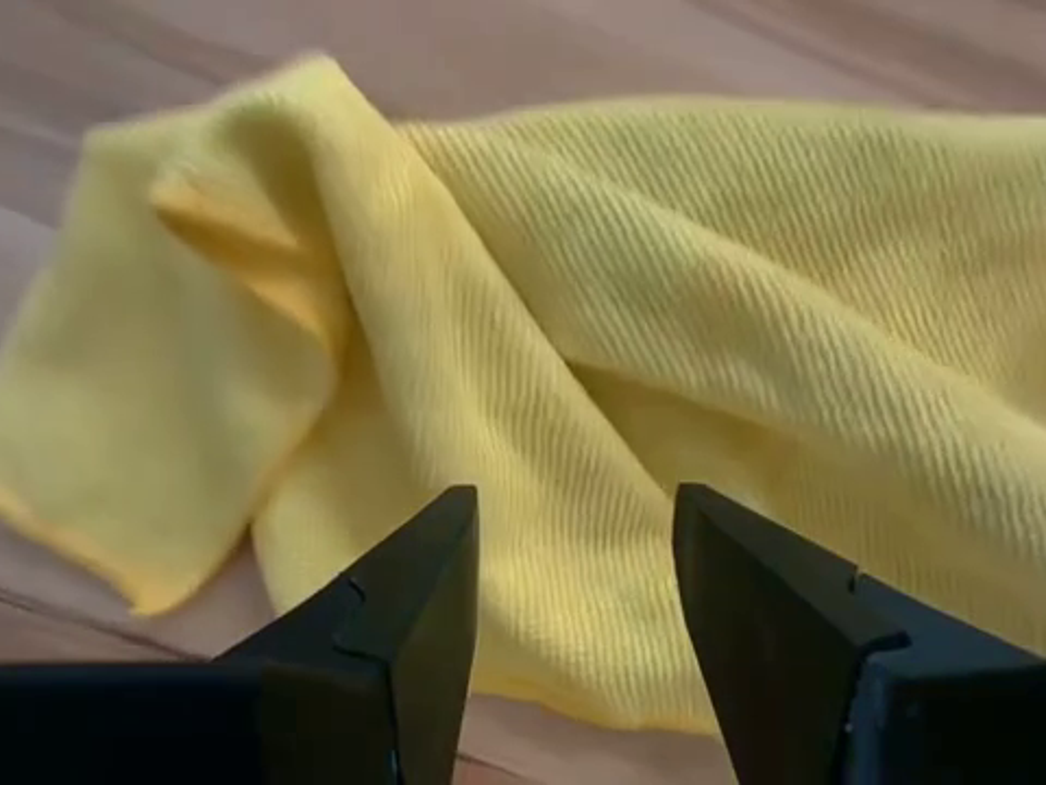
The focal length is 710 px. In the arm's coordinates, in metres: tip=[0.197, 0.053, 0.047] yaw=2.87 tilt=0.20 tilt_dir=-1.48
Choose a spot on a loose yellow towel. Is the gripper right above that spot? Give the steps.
Loose yellow towel: at (680, 328)
Where the gripper would land: (582, 450)
Error right in the picture: about 0.019 m
Error up in the picture: about 0.026 m
Picture right, in the arm's axes = (cos(yaw), sin(yaw)) = (cos(2.87), sin(2.87)) = (-0.963, 0.268)
Picture up, in the arm's axes = (-sin(yaw), cos(yaw)) = (-0.268, -0.963)
Move = error right * picture right + error up * picture up = 0.019 * (-0.963, 0.268) + 0.026 * (-0.268, -0.963) = (-0.025, -0.020) m
New position = tip + move = (0.197, 0.053) + (-0.025, -0.020) = (0.172, 0.033) m
Distance to move = sqrt((-0.025)^2 + (-0.020)^2) = 0.032 m
Lined up (within 0.02 m)? 0.032 >= 0.02, so no
